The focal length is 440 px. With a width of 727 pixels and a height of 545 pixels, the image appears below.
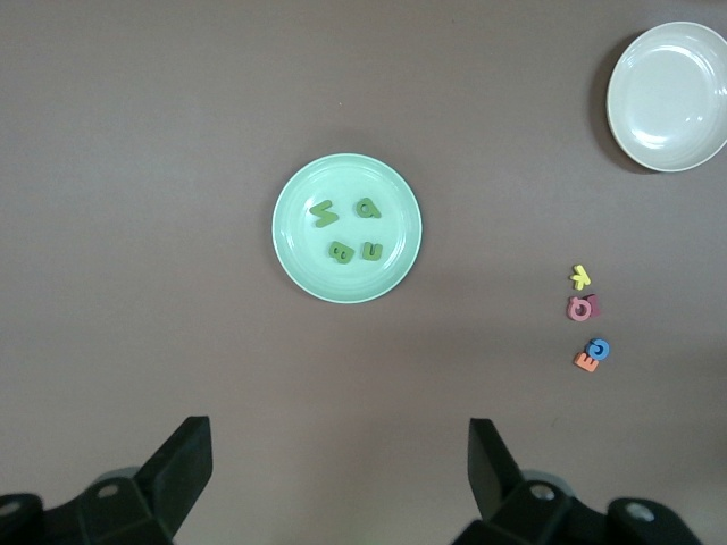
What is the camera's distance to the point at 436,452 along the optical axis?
672 millimetres

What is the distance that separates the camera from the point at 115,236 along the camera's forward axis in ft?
1.932

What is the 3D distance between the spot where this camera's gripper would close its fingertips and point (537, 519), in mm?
85

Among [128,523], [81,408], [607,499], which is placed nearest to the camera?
[128,523]

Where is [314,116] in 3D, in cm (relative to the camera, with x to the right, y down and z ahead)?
(-7.1, -21.6, 59.0)

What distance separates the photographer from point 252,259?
609mm

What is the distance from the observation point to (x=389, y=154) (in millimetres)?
605

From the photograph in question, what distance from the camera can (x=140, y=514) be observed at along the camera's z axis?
0.093 meters

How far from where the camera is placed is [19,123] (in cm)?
56.0

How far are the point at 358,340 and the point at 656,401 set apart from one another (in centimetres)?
48.6

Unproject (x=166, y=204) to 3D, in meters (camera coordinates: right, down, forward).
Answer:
(-0.270, -0.097, 0.589)

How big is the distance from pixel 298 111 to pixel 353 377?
1.245 feet

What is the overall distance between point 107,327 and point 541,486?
0.640 metres

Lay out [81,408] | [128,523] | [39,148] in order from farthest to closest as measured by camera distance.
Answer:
[81,408], [39,148], [128,523]

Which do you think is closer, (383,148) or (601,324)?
(383,148)

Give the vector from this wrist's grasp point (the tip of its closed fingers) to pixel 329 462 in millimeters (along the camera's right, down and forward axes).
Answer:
(-45, 216, 495)

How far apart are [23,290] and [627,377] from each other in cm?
88.6

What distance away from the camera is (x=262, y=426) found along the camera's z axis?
2.110 ft

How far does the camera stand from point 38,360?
60.2 centimetres

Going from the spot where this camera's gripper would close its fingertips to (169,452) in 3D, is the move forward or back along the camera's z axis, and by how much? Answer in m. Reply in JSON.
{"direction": "back", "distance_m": 0.040}

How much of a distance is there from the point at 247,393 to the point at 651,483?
66.3 centimetres

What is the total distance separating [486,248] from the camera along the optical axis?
2.082 feet

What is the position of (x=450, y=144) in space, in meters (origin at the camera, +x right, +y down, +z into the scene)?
(0.116, -0.184, 0.610)

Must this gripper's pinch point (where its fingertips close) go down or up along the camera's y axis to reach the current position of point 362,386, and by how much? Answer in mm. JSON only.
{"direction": "down", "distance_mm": 98}

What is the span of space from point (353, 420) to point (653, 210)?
0.544 metres

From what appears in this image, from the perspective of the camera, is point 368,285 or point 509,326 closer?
point 368,285

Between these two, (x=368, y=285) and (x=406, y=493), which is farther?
(x=406, y=493)
